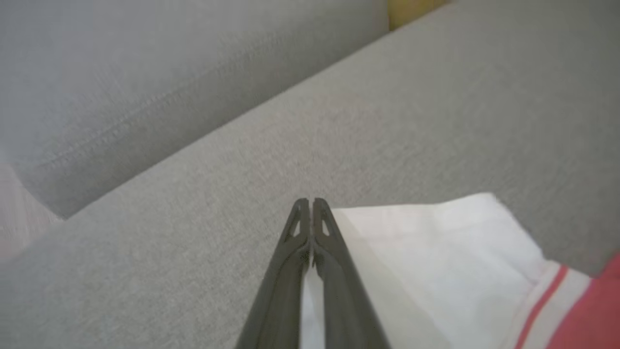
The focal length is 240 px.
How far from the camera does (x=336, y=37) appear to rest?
12.73 inches

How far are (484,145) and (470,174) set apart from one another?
0.027 m

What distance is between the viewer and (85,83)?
0.240 m

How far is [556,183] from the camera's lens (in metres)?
0.142

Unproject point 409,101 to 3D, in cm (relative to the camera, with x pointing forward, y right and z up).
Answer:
(18.3, 7.7, 6.5)

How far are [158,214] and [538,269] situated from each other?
8.88 inches

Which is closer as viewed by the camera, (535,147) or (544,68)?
(535,147)

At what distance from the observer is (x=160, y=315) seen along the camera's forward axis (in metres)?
0.129

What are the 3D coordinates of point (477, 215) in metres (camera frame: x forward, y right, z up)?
(0.132, 0.095, -0.017)

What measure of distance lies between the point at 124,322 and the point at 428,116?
23.6cm

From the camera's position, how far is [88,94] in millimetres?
238

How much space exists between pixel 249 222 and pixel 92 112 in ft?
0.757

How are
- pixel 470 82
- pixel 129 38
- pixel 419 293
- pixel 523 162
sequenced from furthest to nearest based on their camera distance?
pixel 129 38, pixel 470 82, pixel 523 162, pixel 419 293

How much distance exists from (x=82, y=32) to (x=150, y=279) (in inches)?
12.46

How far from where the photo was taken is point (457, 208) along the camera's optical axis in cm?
13.7

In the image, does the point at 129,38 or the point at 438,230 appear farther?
the point at 129,38

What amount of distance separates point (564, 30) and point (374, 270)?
0.301 m

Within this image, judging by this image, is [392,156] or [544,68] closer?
[392,156]

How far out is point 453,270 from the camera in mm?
120

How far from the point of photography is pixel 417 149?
161 millimetres

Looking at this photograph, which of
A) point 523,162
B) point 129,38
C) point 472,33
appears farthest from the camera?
point 129,38

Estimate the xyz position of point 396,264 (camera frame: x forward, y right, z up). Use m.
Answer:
(0.126, 0.046, -0.042)

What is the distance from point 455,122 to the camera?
0.169m
